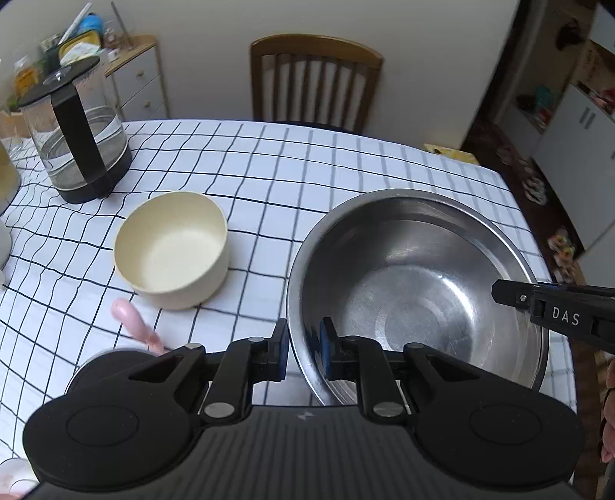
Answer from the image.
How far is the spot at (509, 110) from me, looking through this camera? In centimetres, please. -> 197.5 centimeters.
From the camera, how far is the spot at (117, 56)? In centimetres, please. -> 64.0 centimeters.
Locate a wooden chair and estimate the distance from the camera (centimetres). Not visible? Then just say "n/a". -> (315, 81), 91.2 centimeters
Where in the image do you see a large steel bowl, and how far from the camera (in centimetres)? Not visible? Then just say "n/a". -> (415, 285), 20.9 centimeters
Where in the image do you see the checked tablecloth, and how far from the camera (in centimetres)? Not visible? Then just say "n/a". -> (269, 185), 35.6 centimeters
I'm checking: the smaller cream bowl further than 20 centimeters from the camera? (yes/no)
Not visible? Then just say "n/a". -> Yes.
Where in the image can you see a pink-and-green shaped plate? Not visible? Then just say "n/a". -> n/a
